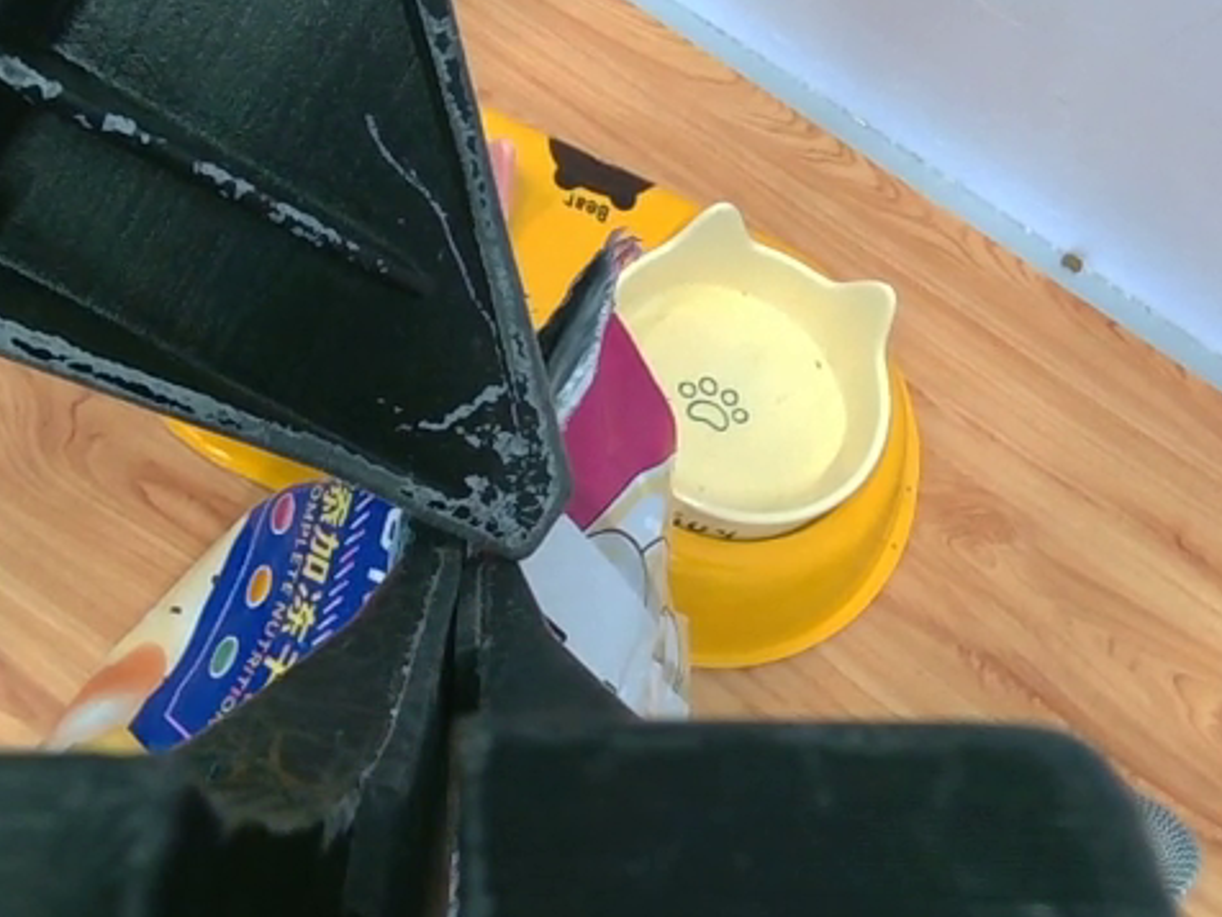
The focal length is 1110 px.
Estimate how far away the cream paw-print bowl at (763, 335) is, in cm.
44.9
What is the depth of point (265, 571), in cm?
28.8
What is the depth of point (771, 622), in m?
0.450
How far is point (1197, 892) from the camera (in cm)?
45.8
